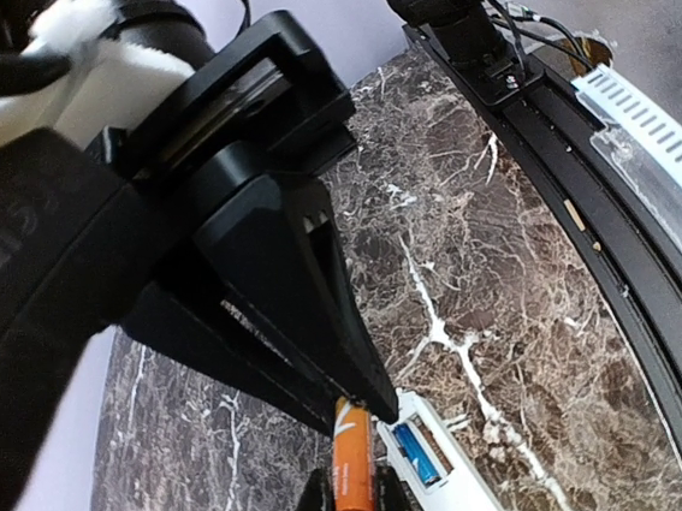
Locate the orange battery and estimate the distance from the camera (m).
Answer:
(353, 469), 0.086 m

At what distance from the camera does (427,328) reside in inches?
11.39

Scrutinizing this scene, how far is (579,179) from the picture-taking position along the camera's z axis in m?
0.27

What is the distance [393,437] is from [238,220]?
8.07 inches

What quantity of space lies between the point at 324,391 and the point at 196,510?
1.098 ft

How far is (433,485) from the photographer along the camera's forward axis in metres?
0.21

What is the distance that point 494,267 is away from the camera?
279mm

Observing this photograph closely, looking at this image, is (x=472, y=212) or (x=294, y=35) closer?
(x=294, y=35)

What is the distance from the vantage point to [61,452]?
1.669 feet

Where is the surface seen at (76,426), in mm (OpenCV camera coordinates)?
(-448, 285, 557)

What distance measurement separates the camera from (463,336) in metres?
0.27

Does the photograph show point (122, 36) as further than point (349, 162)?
No

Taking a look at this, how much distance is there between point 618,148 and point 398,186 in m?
0.20

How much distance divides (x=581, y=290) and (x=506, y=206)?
94mm

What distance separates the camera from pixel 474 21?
0.35 m

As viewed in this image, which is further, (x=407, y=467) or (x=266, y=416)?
(x=266, y=416)

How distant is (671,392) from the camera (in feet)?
0.54

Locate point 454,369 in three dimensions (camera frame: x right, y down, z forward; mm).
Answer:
(75, 76, 260)
